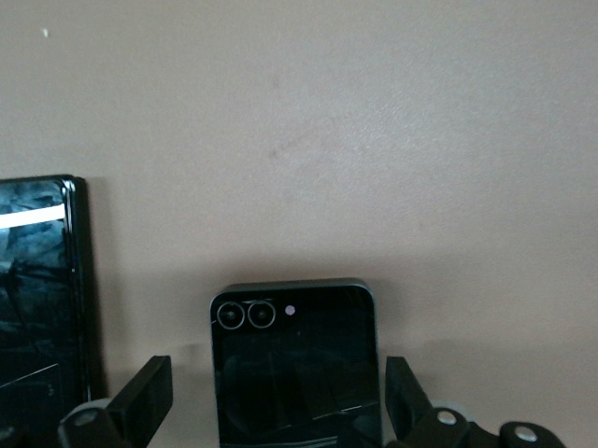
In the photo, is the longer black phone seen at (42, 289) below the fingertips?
No.

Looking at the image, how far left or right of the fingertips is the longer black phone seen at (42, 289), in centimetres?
10.5cm left to line up with the longer black phone seen at (42, 289).

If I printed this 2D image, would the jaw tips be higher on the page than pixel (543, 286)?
No.

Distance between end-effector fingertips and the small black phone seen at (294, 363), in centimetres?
1.6cm in a straight line.

